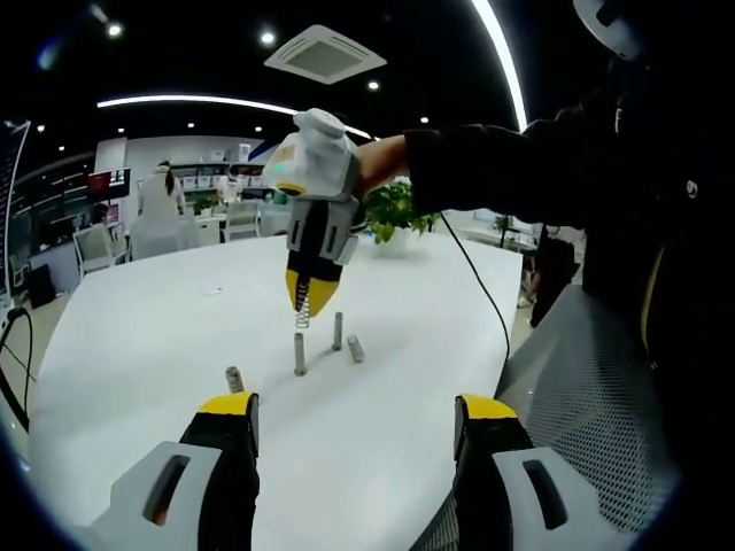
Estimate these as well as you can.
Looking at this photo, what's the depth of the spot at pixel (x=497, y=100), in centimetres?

251.1

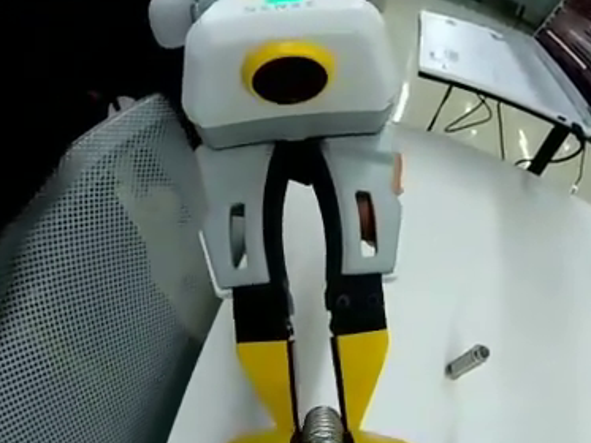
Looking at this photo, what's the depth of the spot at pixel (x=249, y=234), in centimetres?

13.3

